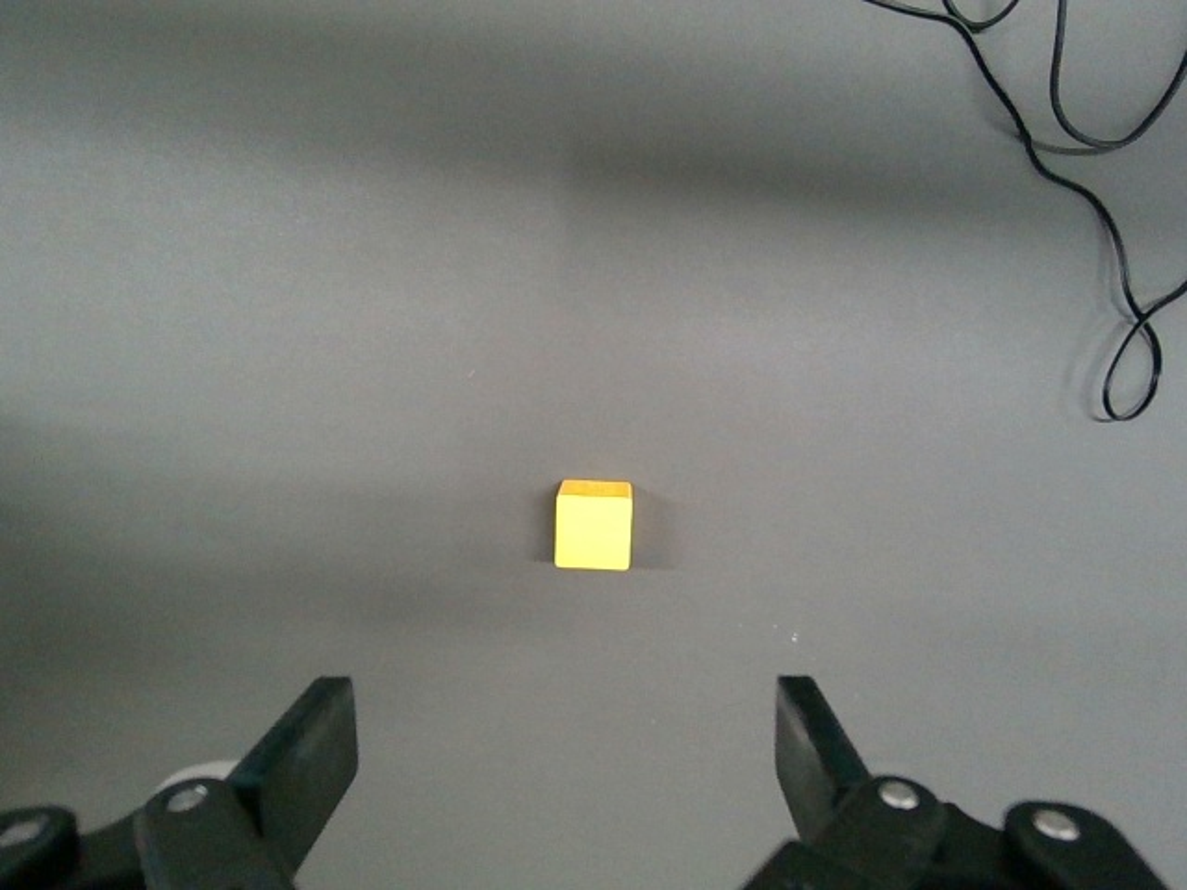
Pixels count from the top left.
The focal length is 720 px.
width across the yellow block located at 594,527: 5.3 centimetres
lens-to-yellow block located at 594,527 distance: 47.9 centimetres
